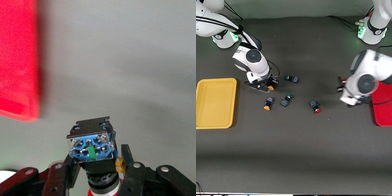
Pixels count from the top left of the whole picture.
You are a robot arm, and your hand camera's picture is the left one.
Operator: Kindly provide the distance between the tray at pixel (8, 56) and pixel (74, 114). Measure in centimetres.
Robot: about 16.6 cm
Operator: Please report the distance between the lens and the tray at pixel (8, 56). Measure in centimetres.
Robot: about 31.3 cm
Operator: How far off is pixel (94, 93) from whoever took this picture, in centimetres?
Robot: about 30.4 cm
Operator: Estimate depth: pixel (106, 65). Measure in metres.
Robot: about 0.270 m
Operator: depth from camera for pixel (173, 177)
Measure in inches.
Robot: about 3.8 in
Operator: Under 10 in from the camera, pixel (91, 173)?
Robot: yep
